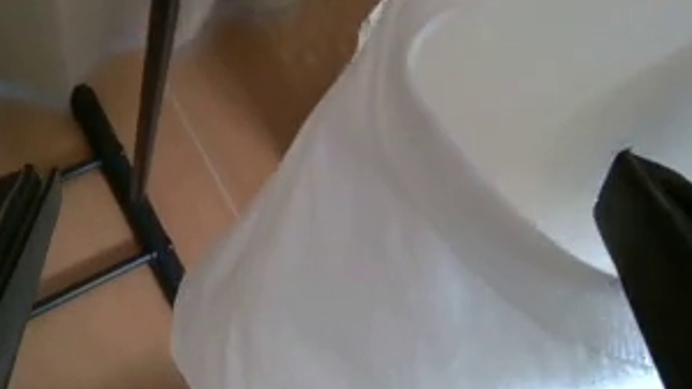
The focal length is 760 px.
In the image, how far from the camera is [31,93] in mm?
1119

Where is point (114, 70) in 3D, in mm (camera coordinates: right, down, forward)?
(-388, -207, 1229)

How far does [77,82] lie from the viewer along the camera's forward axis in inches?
45.29

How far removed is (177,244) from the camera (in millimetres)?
1177

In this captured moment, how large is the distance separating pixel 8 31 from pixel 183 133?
375mm

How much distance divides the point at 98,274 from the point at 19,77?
1.028ft

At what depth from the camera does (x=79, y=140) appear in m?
1.175

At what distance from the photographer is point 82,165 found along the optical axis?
1159 mm

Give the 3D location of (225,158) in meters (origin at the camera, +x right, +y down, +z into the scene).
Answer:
(-0.205, -0.060, 1.253)

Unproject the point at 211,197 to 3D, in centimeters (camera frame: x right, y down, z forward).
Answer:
(-22.3, 0.6, 122.2)

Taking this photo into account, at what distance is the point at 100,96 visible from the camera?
1208mm

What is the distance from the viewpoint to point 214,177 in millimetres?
1235

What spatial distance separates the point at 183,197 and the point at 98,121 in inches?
7.20

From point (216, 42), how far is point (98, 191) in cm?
34.6

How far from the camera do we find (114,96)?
1.216 meters

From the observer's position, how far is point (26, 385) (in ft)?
3.388

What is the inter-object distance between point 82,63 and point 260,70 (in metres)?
0.335
